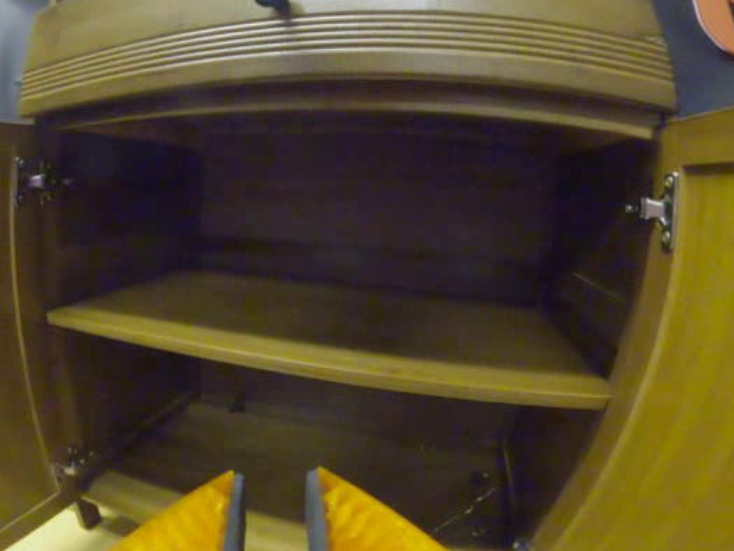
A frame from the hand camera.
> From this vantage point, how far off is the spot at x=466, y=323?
46.4 cm.
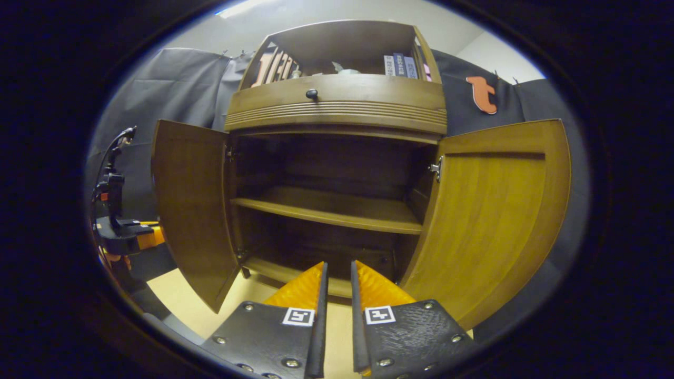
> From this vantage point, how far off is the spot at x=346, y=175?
62.1 cm.
